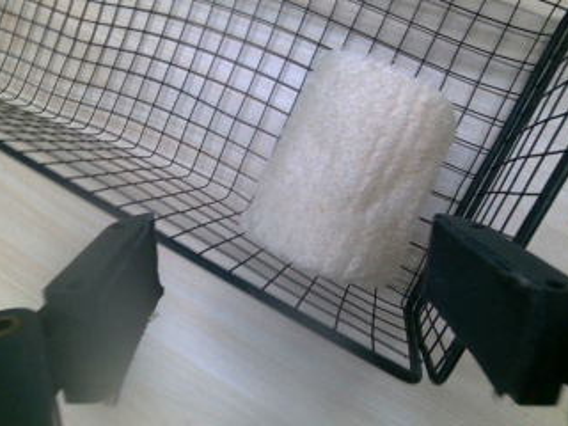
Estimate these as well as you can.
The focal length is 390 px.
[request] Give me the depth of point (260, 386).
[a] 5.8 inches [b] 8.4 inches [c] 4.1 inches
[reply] b
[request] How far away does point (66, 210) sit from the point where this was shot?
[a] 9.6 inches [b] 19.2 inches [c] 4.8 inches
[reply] a
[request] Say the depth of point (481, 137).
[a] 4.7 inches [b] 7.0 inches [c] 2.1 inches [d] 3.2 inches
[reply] b
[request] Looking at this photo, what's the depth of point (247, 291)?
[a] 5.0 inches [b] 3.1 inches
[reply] a
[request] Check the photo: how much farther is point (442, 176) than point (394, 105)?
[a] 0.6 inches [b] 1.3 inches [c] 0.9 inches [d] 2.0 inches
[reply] d
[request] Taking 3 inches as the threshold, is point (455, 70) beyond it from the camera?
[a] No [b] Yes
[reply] b
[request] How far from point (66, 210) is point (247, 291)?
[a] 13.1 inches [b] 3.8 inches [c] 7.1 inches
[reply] c
